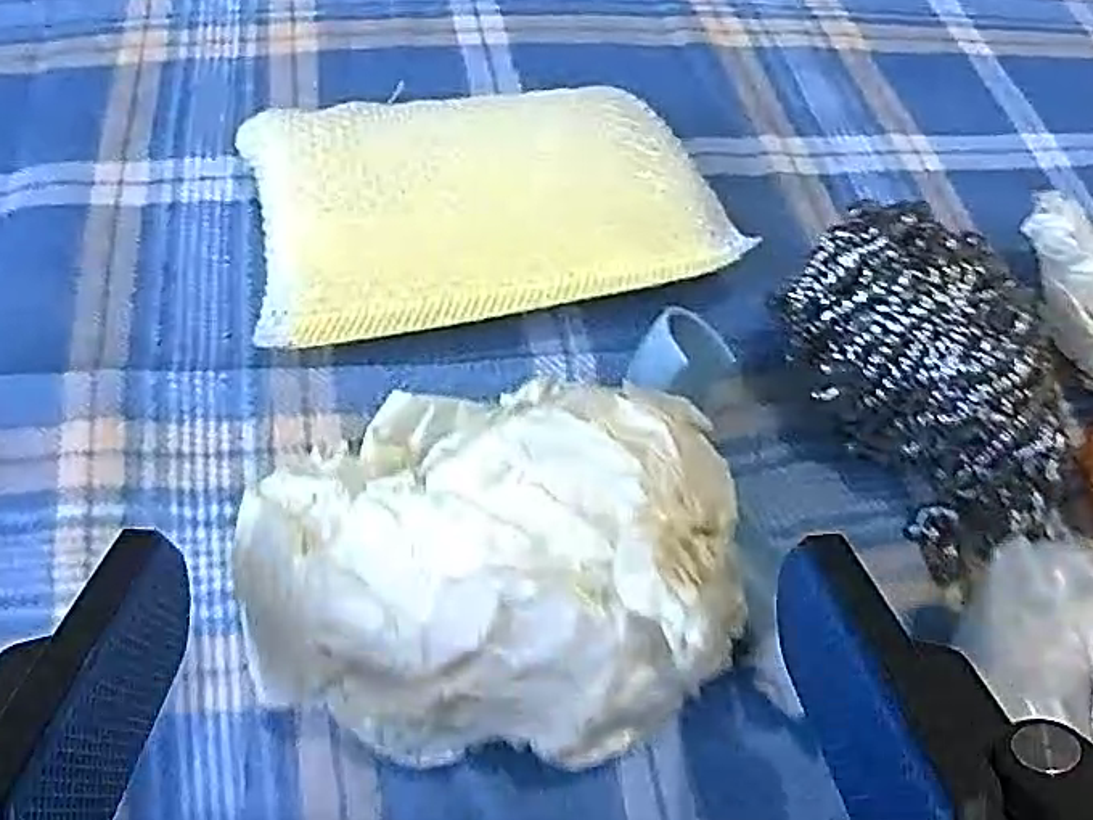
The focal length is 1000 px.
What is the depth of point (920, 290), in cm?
15.3
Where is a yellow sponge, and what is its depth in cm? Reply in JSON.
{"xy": [429, 211], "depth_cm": 17.8}
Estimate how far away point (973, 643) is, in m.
0.127
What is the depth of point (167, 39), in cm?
23.3
